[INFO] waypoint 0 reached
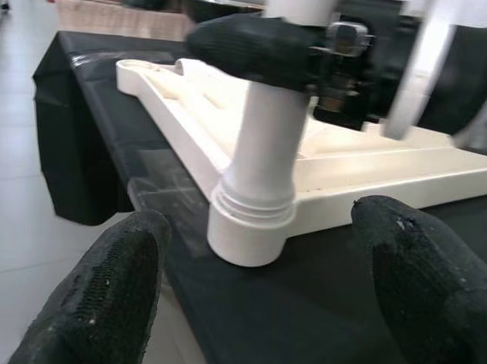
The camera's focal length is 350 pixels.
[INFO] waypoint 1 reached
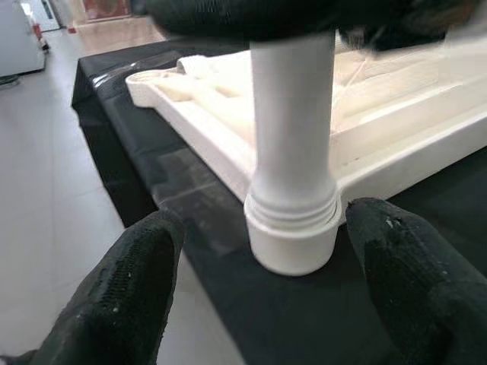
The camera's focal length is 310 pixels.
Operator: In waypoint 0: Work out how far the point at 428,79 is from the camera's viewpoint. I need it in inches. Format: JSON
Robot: {"answer_in": 5.1}
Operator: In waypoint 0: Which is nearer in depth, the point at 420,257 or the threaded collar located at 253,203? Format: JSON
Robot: {"answer": "point at 420,257"}
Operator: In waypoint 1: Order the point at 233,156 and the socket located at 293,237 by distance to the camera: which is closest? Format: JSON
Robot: {"answer": "socket located at 293,237"}
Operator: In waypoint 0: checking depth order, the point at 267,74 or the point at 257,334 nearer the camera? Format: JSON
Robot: {"answer": "point at 267,74"}
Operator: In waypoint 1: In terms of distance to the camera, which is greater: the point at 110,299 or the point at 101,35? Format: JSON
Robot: {"answer": "point at 101,35"}
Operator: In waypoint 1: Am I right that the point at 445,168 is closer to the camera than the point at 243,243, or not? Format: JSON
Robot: {"answer": false}
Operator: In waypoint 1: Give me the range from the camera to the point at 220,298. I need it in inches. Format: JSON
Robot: {"answer_in": 7.2}
